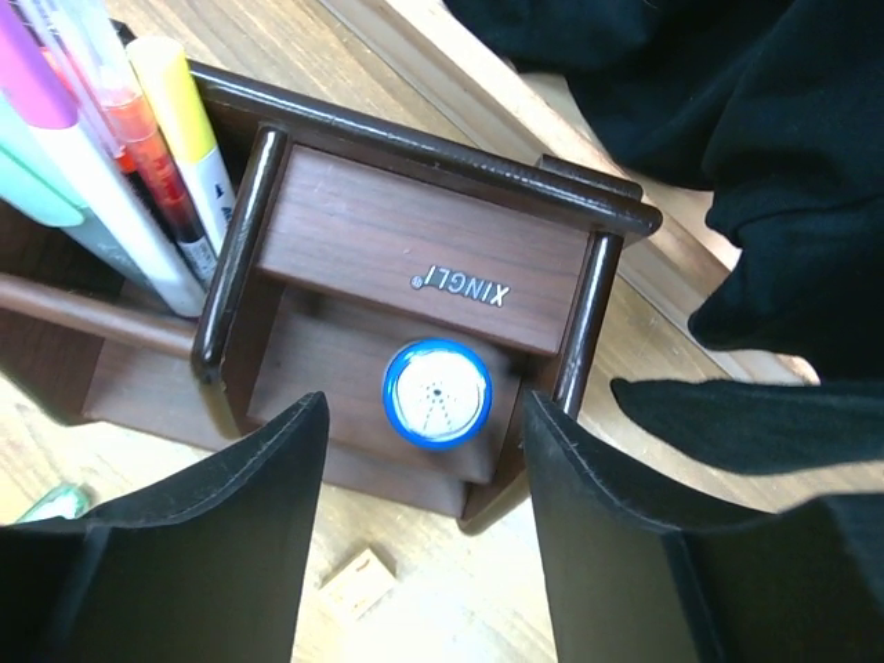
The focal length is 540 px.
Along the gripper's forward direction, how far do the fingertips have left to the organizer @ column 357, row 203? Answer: 5.1 cm
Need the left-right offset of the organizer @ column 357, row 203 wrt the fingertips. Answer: left 2.0 cm
